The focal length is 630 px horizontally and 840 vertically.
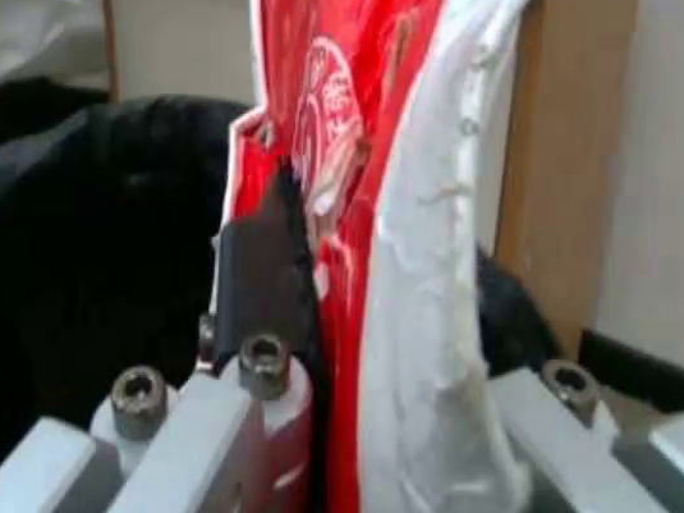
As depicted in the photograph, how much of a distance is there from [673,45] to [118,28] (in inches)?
22.38

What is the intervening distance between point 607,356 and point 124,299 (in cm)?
72.4

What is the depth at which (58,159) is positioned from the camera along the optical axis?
0.646 ft

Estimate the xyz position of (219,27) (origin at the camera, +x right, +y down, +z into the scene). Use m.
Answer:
(-0.096, -0.134, 0.472)

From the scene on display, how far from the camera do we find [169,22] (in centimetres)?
50.0

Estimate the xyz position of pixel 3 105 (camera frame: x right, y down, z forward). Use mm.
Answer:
(-340, -113, 582)

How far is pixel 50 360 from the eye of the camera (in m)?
0.220

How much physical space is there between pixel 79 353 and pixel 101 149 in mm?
62

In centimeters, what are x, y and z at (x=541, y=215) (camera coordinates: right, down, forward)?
(13.3, -2.2, 44.9)

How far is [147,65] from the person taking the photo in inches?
20.96

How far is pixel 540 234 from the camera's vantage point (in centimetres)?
46.0

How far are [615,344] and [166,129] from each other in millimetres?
733

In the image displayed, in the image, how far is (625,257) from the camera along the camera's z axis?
78.9 centimetres

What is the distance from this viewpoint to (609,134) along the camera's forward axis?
2.033 ft

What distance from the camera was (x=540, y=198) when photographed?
17.27 inches

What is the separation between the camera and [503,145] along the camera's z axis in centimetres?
39.2
